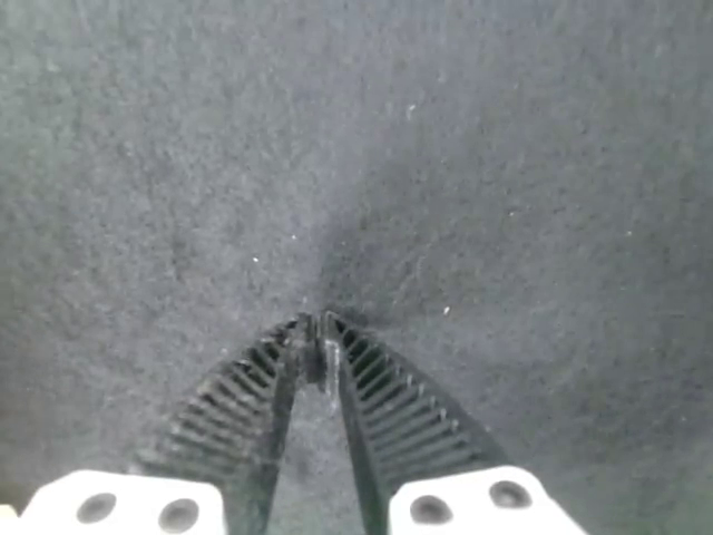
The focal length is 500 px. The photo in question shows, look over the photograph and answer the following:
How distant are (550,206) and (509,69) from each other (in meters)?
0.03

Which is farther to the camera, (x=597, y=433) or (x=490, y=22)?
(x=597, y=433)

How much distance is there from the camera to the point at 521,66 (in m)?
0.11

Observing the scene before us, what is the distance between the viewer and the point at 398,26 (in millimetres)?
104

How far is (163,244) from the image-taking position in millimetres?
123

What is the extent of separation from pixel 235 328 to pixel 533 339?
7.6 centimetres

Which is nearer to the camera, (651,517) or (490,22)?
(490,22)

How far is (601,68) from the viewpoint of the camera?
10.6 centimetres

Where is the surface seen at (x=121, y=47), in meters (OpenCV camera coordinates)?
(-0.048, -0.045, 0.108)

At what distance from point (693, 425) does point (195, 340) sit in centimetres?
13.4

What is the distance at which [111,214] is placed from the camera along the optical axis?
12.1cm

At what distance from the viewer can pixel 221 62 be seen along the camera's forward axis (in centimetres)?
10.8

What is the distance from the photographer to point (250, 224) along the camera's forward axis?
120 mm

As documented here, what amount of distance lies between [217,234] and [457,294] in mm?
60

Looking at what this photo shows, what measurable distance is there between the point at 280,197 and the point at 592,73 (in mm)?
72

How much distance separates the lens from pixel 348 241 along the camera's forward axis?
121mm

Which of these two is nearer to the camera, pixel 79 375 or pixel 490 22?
pixel 490 22

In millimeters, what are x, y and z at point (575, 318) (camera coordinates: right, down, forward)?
(56, 14, 126)

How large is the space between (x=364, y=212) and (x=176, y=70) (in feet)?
0.17

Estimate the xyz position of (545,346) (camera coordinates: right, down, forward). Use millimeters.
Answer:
(50, 22, 129)

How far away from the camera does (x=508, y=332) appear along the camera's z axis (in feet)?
0.42
